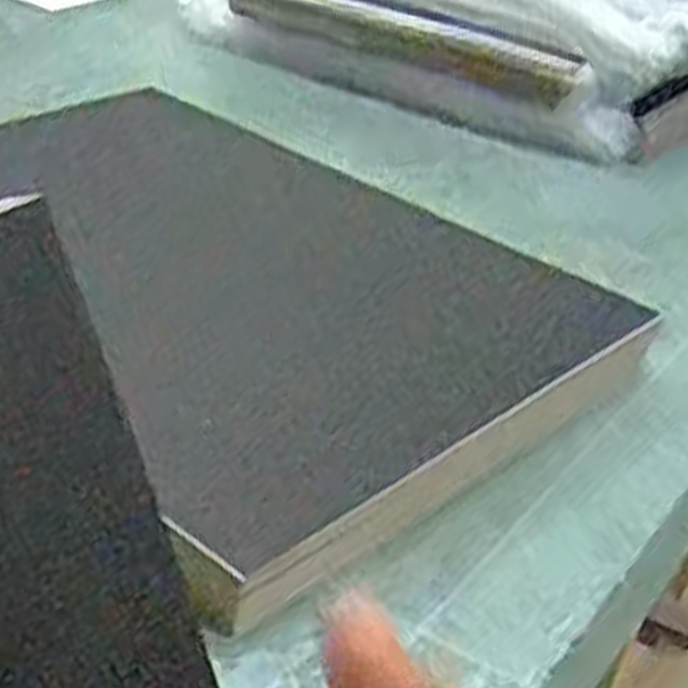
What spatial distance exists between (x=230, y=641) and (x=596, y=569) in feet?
0.68

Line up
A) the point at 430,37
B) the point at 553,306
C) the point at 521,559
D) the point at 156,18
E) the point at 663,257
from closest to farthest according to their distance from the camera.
the point at 521,559 → the point at 553,306 → the point at 663,257 → the point at 430,37 → the point at 156,18

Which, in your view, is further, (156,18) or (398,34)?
(156,18)

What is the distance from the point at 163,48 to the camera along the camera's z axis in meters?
1.28

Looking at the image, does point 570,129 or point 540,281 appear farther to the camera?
point 570,129

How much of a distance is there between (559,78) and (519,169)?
0.10m

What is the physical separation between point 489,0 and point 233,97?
0.822 ft

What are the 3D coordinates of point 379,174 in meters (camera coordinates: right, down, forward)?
(0.032, -0.153, 1.133)

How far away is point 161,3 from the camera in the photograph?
54.65 inches

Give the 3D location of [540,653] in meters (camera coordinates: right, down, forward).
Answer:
(0.095, 0.150, 0.596)

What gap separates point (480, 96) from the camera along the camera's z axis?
1148mm

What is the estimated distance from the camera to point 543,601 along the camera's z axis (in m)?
0.63

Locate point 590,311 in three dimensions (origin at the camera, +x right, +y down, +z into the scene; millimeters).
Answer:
(162, -21, 822)

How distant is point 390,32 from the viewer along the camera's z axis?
1202 millimetres

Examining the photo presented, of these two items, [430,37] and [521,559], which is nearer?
[521,559]

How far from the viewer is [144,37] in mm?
1309

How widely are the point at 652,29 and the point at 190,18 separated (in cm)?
51.0

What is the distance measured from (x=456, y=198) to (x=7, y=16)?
561mm

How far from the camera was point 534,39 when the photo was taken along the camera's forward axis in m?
1.13

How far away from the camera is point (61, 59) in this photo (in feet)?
4.11

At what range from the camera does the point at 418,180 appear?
3.666 ft

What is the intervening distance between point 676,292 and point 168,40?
0.60m

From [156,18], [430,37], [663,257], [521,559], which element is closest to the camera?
[521,559]
